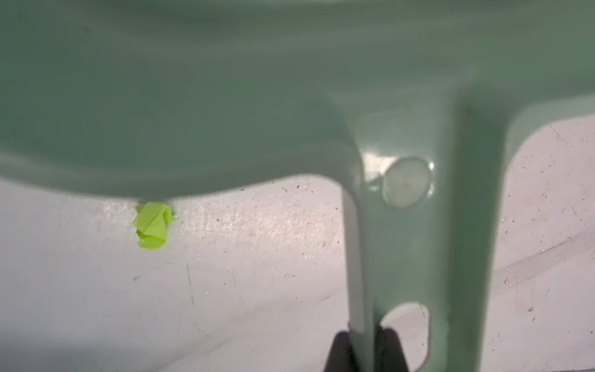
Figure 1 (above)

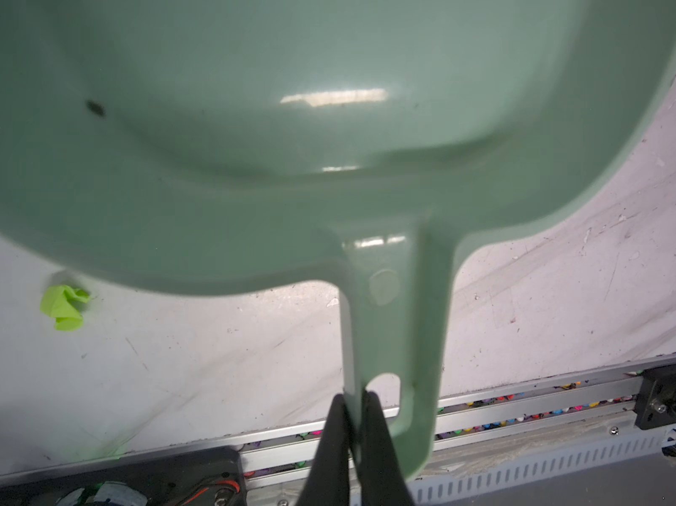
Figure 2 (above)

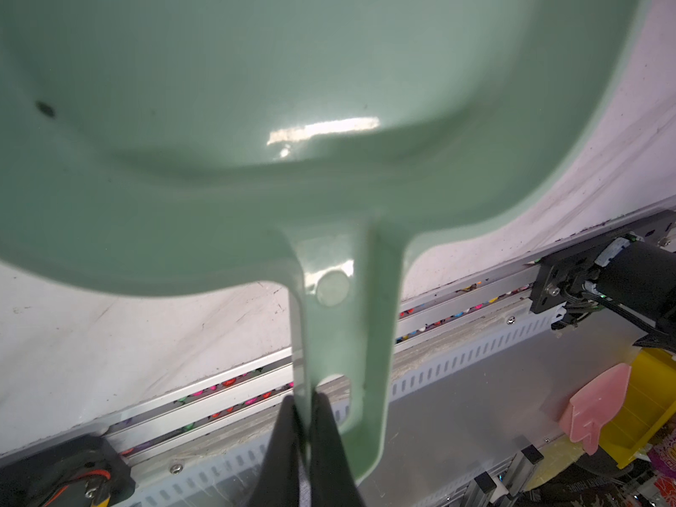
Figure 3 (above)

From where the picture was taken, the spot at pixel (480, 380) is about 388 millimeters away.
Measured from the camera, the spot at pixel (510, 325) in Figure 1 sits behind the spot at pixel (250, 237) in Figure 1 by 68 millimeters.
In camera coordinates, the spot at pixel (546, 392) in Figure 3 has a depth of 519 millimeters.
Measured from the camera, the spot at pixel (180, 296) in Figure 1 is 291 millimeters away.
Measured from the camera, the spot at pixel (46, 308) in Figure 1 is 279 millimeters away.
